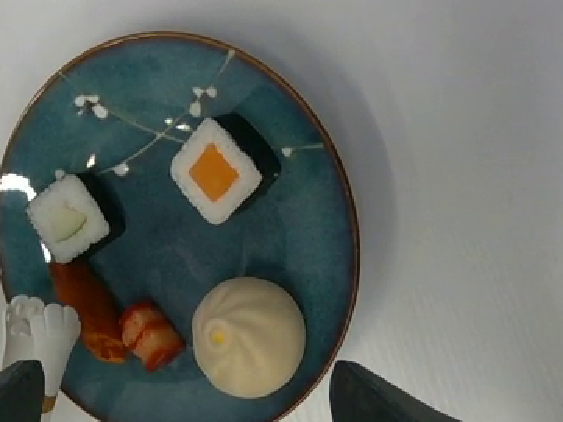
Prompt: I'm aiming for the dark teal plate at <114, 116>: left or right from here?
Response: Going by the photo, left.

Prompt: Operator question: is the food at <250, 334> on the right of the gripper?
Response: yes

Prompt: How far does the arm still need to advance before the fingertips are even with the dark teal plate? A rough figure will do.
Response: 202 millimetres along the approach axis.

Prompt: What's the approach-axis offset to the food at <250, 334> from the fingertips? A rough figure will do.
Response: Approximately 85 millimetres.

